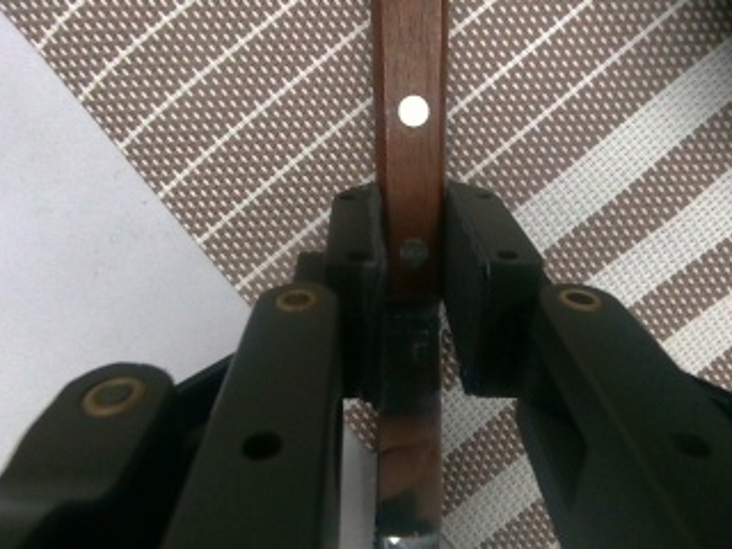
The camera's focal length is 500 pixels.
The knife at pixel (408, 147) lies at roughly 9.1 centimetres from the camera.
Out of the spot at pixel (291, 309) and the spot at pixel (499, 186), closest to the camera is the spot at pixel (291, 309).
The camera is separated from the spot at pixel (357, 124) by 10.4 centimetres.
